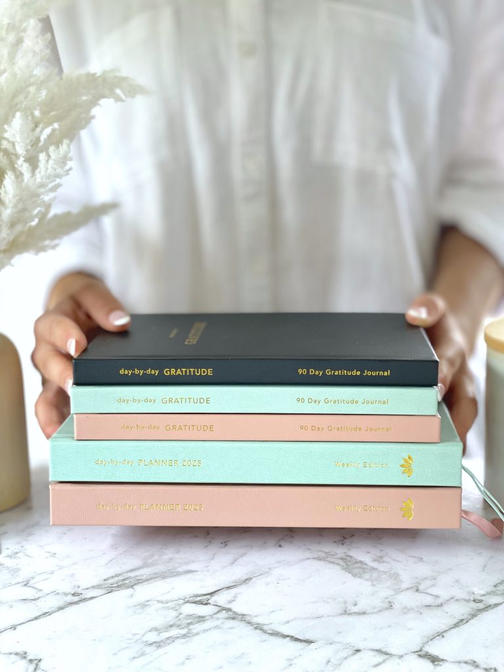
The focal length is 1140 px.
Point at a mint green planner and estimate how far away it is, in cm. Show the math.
Pixel: (258, 461)
Endpoints: (53, 457), (459, 461)
Span in pixels = sqrt((459 - 53)**2 + (461 - 457)**2) = 406 px
Physical span ~ 21.2 cm
Distance = focal length * physical span / span in pixels = 1140 * 21.2 / 406 = 59.5 cm
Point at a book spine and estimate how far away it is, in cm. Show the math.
Pixel: (255, 506)
Endpoints: (50, 503), (460, 510)
Span in pixels = sqrt((460 - 50)**2 + (510 - 503)**2) = 410 px
Physical span ~ 21.6 cm
Distance = focal length * physical span / span in pixels = 1140 * 21.6 / 410 = 60.1 cm
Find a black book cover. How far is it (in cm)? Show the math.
Pixel: (261, 350)
Endpoints: (76, 358), (430, 350)
Span in pixels = sqrt((430 - 76)**2 + (358 - 350)**2) = 354 px
Physical span ~ 18.7 cm
Distance = focal length * physical span / span in pixels = 1140 * 18.7 / 354 = 60.2 cm
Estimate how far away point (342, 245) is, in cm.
85.8
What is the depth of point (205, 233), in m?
0.848
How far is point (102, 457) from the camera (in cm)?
60.0
